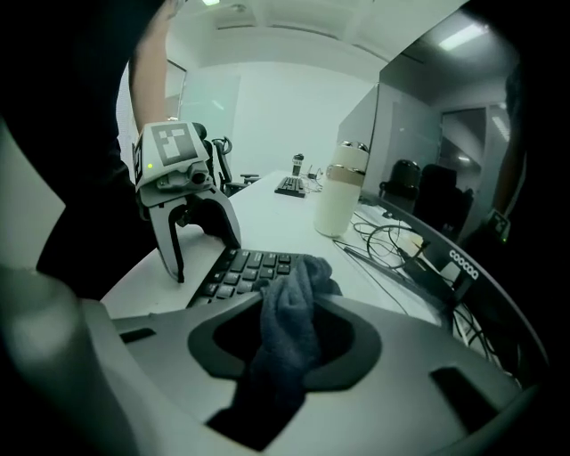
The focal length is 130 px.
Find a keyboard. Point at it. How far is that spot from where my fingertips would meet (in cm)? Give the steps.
Where the fingertips would meet: at (276, 290), depth ~ 10.7 cm
Keyboard: at (283, 189), depth ~ 57.8 cm
Ahead = object depth - fingertip depth = 57.8 - 10.7 = 47.1 cm
Right of the fingertips ~ 0.3 cm
Down from the fingertips ~ -22.2 cm
Total distance = sqrt(ahead**2 + right**2 + down**2) = sqrt(47.1**2 + 0.3**2 + (-22.2)**2) = 52.1 cm
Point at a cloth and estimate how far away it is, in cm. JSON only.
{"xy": [297, 342], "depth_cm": 8.7}
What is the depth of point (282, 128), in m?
1.83
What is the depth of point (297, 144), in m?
1.91
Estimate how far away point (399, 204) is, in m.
0.20
